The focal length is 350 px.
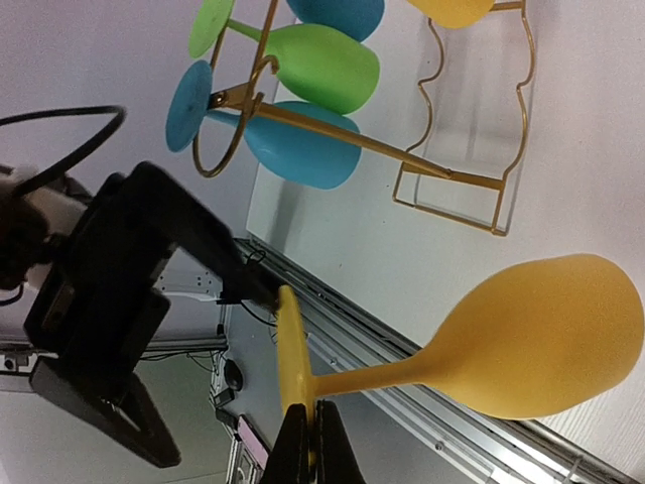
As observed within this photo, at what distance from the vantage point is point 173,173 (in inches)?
30.64

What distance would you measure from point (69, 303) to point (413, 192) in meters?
0.449

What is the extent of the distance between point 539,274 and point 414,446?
0.416 m

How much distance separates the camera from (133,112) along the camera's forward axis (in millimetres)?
678

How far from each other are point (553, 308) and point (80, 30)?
0.895 meters

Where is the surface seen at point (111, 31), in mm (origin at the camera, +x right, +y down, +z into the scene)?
(-456, -471, 582)

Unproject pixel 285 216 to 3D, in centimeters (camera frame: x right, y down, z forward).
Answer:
(-6.6, -5.8, 76.8)

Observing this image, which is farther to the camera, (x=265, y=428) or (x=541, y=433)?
(x=265, y=428)

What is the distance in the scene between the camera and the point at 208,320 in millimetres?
947

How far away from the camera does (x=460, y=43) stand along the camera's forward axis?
1.371ft

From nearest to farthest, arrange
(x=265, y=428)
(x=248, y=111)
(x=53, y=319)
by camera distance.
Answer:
(x=53, y=319)
(x=248, y=111)
(x=265, y=428)

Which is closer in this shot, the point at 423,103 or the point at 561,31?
the point at 561,31

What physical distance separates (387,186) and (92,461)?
4.072 ft

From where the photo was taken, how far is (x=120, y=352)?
0.545 ft

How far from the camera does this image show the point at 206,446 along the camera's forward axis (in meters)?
1.085

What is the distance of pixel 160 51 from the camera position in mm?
665

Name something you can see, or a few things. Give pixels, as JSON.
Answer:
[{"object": "yellow wine glass", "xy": [544, 338]}, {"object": "green glass", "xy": [323, 66]}, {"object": "wine glass rack", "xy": [403, 153]}, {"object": "blue glass", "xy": [302, 146]}]

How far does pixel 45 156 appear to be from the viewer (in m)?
0.589
